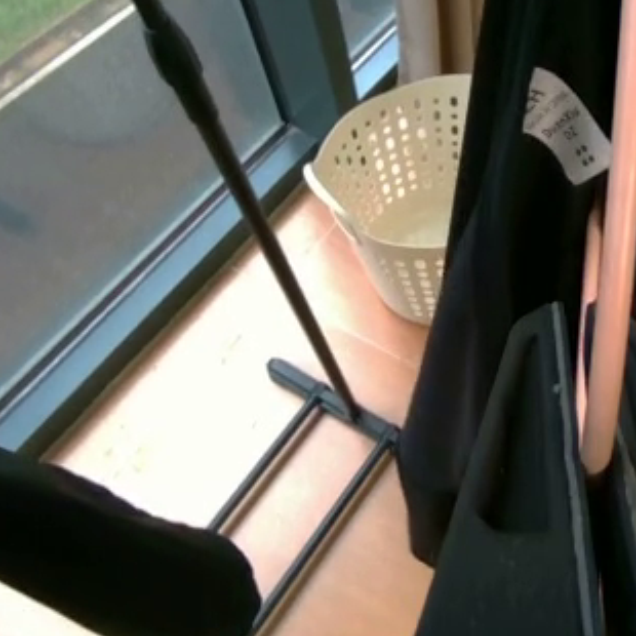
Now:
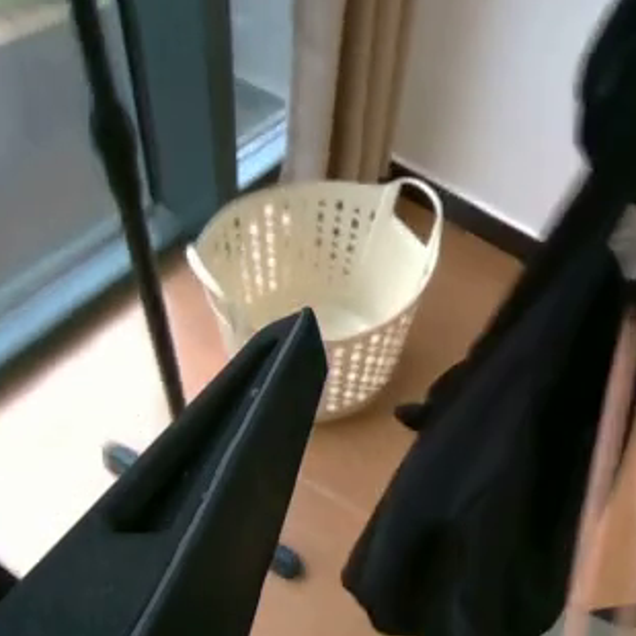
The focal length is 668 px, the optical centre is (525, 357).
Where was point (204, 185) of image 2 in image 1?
[325, 101]
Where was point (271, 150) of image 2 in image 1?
[387, 53]
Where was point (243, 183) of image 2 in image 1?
[362, 92]
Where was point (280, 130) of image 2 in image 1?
[394, 29]
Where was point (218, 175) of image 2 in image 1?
[335, 88]
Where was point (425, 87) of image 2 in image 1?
out of view
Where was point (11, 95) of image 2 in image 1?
[137, 37]
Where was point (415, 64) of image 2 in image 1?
out of view
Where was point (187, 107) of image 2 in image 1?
[295, 20]
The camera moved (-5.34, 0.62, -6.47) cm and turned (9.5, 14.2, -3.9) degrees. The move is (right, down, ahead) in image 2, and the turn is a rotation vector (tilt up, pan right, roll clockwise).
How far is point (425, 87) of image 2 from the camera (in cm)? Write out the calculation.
Same point in image 1: out of view, so can't triangulate
Depth: about 157.5 cm
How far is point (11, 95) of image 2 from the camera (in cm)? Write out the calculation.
Same point in image 1: (137, 37)
Lens distortion: too large to triangulate
Depth: about 107.2 cm
